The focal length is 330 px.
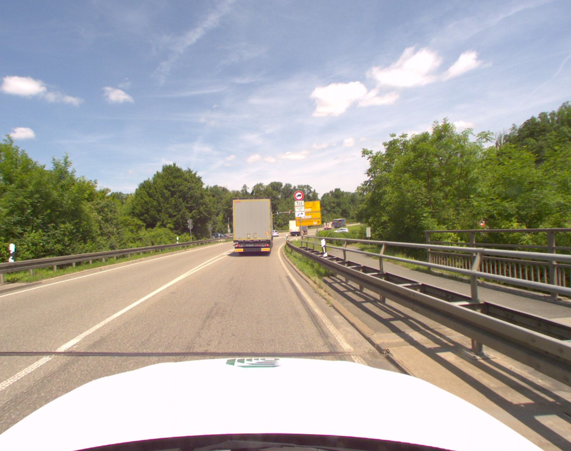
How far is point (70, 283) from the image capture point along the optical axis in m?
9.92

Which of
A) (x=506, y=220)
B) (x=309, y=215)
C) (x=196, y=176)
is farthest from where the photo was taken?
(x=196, y=176)

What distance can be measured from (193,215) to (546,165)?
37076 millimetres

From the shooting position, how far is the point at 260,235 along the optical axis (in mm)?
21635

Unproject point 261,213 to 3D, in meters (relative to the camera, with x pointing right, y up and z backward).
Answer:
(-1.71, 0.80, -21.67)

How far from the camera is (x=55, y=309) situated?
20.8 ft

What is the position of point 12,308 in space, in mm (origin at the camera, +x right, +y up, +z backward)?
(-5765, -1734, -6271)

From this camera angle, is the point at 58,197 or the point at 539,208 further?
the point at 58,197

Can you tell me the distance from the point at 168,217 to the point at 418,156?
31.1 meters

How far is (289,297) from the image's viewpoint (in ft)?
25.8

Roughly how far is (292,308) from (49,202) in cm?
1492

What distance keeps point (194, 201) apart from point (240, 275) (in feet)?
111

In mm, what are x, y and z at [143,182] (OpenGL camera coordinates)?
(-19010, 5599, -41911)

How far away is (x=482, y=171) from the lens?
13.3m

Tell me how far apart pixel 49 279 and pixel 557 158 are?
1654cm

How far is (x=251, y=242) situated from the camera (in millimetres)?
25061

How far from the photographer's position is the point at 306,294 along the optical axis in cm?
825

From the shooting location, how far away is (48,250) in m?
14.6

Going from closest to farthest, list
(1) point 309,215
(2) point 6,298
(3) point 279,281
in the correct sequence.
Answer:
(2) point 6,298 < (3) point 279,281 < (1) point 309,215

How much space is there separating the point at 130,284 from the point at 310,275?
5720 millimetres

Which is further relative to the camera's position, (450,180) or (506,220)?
(450,180)

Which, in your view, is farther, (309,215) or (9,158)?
(309,215)

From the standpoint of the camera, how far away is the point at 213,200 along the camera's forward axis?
50241mm
